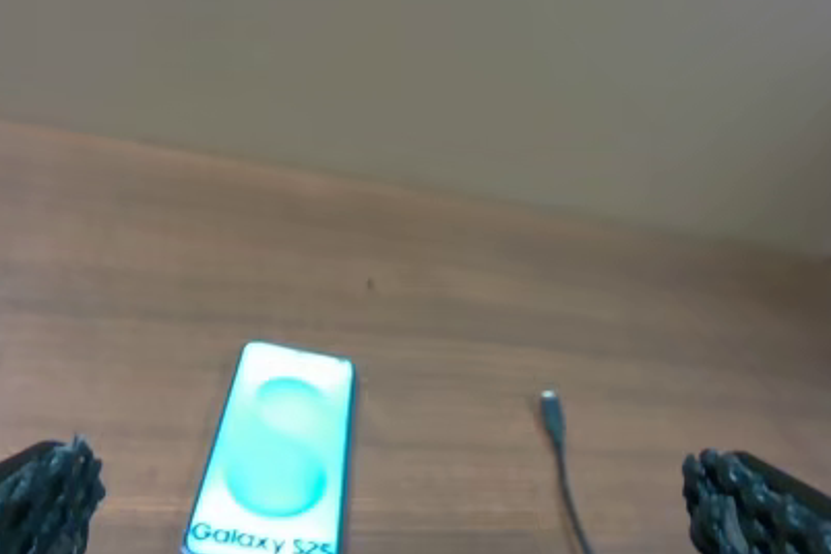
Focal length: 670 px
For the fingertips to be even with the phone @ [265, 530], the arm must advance 5.7 in.
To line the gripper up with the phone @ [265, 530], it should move 2.4 in left and 7.1 in down.
